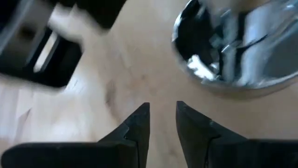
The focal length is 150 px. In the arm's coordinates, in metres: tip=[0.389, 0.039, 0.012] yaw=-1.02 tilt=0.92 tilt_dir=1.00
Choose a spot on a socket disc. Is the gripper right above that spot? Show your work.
Socket disc: pixel (242, 51)
Going straight down, the gripper lands at: (171, 114)
Gap right in the image ≈ 0.059 m
Gap up in the image ≈ 0.037 m
Image right, in the arm's axes = (cos(yaw), sin(yaw)) = (cos(-1.02), sin(-1.02)) = (0.523, -0.852)
Image up, in the arm's axes = (-sin(yaw), cos(yaw)) = (0.852, 0.523)
Move = gap right × image right + gap up × image up = 0.059 × (0.523, -0.852) + 0.037 × (0.852, 0.523) = (0.062, -0.031) m
New position = tip + move = (0.389, 0.039) + (0.062, -0.031) = (0.451, 0.008) m
Distance to move = √(0.062² + (-0.031)²) = 0.069 m
Lined up (within 0.02 m)? 0.069 ≥ 0.02, so no
